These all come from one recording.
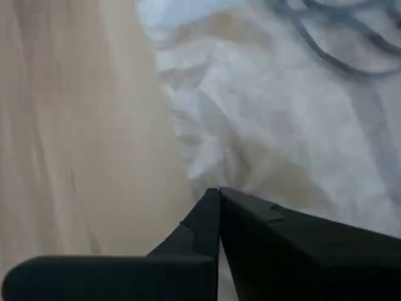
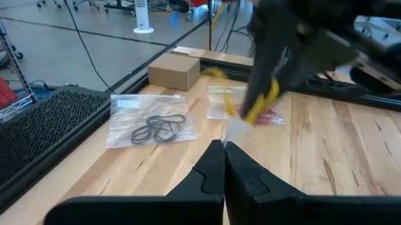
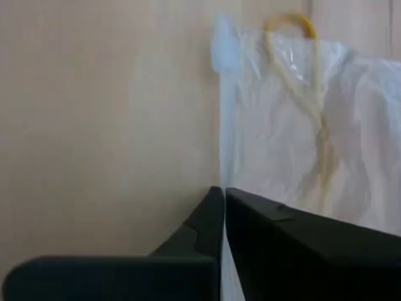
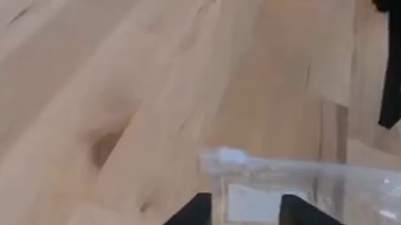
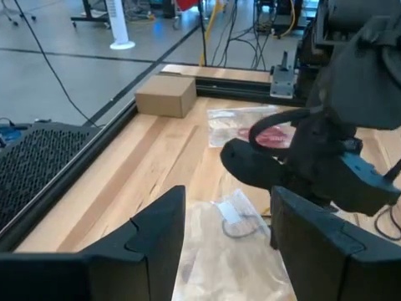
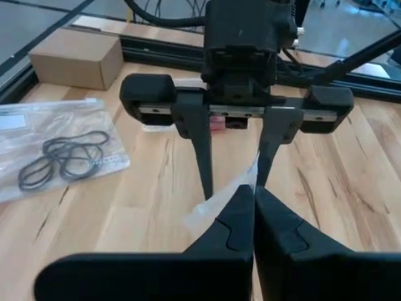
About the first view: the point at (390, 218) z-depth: 0.10 m
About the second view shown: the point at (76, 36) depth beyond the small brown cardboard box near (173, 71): 2.68 m
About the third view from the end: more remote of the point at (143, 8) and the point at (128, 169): The point at (143, 8)
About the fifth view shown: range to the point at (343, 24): 0.25 m
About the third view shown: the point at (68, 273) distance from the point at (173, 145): 0.07 m
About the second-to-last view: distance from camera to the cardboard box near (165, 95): 0.57 m
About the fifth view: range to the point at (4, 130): 1.88 m
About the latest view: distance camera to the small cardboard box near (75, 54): 0.44 m
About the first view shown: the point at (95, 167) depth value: 0.11 m
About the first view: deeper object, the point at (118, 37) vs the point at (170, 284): The point at (118, 37)
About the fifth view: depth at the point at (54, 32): 4.10 m
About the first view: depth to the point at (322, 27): 0.11 m
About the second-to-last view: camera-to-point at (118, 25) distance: 3.24 m
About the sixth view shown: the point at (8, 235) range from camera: 0.28 m
